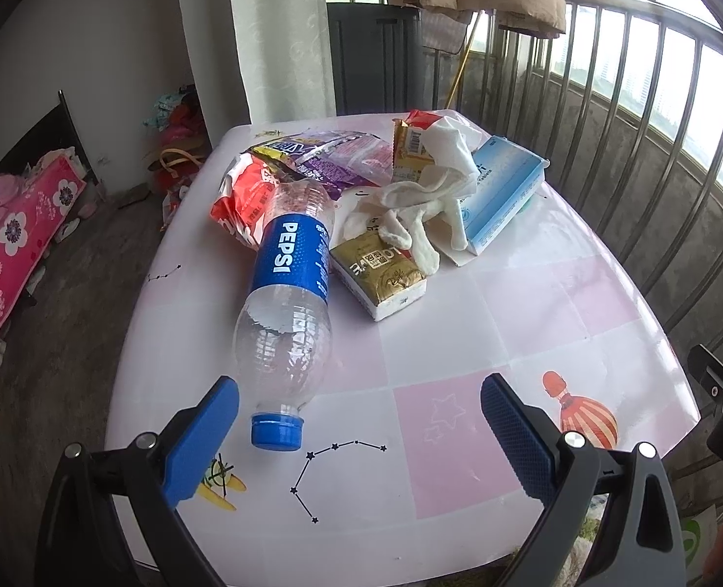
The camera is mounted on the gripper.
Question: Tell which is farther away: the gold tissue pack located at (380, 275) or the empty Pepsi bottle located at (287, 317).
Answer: It's the gold tissue pack.

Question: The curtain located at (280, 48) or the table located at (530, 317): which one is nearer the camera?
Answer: The table is the nearer one.

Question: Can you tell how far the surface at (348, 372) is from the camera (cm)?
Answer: Maybe 21.2 centimeters.

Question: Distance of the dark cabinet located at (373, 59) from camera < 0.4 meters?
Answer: no

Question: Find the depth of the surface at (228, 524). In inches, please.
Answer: Its depth is about 5.4 inches.

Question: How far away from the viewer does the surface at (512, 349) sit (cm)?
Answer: 21.7 centimeters.

